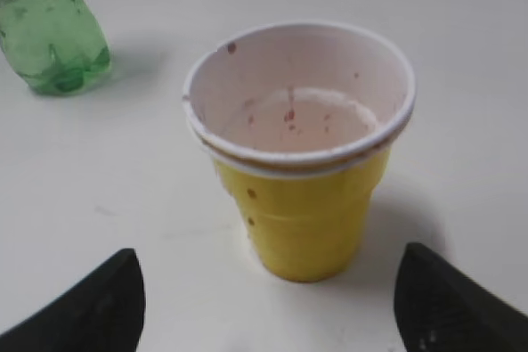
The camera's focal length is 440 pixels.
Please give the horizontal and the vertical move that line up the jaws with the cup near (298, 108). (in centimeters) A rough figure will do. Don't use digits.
Right one centimetre, up three centimetres

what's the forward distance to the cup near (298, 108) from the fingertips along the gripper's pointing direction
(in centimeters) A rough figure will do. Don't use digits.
Seven centimetres

